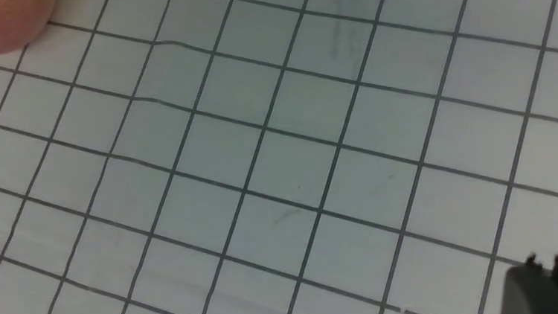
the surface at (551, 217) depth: 0.348 m.
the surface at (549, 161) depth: 0.356 m.
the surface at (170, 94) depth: 0.433 m.
